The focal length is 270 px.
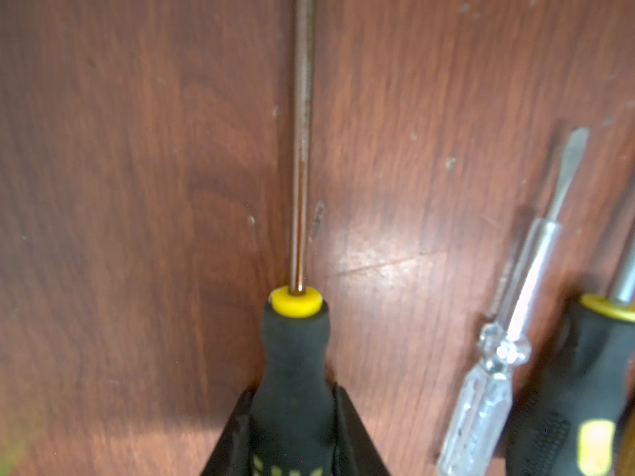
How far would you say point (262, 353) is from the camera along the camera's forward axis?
86 millimetres

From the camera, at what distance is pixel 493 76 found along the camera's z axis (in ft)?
0.227

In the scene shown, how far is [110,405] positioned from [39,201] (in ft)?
0.216

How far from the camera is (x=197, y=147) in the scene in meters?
0.063

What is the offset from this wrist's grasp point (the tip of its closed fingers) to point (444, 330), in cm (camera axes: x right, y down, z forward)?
(5.1, -2.2, 0.0)

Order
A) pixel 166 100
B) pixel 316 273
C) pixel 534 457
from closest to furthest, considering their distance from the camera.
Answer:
pixel 166 100 < pixel 316 273 < pixel 534 457

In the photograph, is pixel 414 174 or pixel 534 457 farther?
pixel 534 457

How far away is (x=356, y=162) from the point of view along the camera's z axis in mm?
71

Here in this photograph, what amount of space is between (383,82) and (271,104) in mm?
27

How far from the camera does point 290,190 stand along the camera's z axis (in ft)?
0.231

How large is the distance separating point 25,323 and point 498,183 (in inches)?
5.52

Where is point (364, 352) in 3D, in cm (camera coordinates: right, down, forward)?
(1.6, 3.7, 9.3)

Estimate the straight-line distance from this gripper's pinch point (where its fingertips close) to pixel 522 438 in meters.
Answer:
0.087

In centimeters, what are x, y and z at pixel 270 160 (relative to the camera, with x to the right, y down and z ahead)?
(-1.2, -1.8, 6.7)

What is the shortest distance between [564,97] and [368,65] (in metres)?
0.053

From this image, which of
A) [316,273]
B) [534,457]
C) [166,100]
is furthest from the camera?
[534,457]

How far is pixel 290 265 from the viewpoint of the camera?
0.075 meters

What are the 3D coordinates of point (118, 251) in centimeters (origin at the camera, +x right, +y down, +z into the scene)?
(-5.4, 0.3, 6.8)

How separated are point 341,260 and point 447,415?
0.265 feet

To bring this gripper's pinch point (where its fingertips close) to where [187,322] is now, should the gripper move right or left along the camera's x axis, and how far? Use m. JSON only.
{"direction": "left", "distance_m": 0.032}

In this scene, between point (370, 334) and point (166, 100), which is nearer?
point (166, 100)

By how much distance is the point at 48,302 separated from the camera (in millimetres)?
69

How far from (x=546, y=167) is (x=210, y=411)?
12.7cm

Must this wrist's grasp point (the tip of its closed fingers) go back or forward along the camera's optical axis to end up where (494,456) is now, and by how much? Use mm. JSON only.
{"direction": "forward", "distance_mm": 27}

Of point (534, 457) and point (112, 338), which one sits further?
point (534, 457)

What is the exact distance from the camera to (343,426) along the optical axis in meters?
0.076

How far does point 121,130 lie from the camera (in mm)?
59
